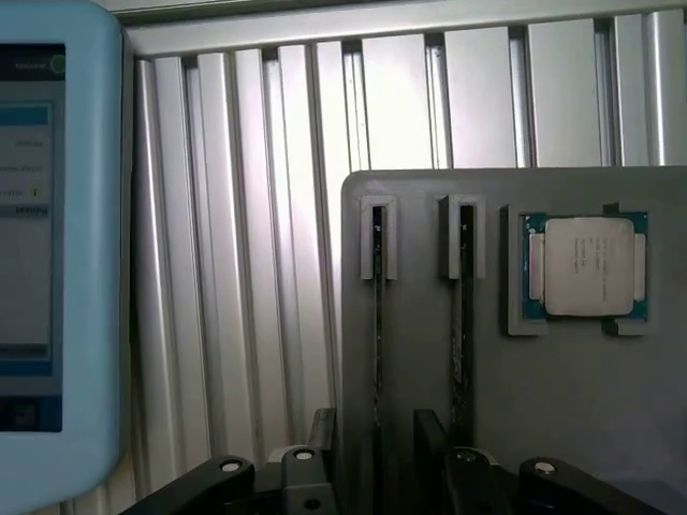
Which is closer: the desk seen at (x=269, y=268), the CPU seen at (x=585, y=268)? The CPU
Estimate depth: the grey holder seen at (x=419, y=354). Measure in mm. Around 197 millimeters
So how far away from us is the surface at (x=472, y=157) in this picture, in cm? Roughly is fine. Around 20 centimeters
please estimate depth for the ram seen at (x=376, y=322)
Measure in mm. Around 184 millimeters
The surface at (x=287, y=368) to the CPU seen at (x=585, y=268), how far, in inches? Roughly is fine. Around 6 inches
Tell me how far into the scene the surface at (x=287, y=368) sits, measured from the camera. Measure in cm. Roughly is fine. Around 21 centimeters
